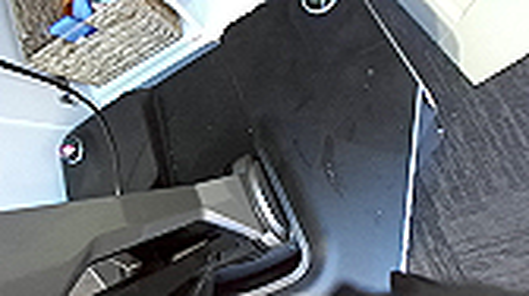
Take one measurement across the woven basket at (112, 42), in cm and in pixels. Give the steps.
Physical size ≈ 34.2 cm
Endpoints: (23, 42), (171, 42)
Apparent size = 171 - 23 = 148 px
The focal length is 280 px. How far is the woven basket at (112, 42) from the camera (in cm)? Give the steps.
Distance = focal length · physical size / apparent size = 280 · 34.2 / 148 = 64.7 cm
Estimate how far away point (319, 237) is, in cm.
38.0
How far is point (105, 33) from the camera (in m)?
0.599
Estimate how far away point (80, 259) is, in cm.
13.5
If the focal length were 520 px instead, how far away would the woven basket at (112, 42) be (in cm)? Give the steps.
Distance = focal length · physical size / apparent size = 520 · 34.2 / 148 = 120.2 cm
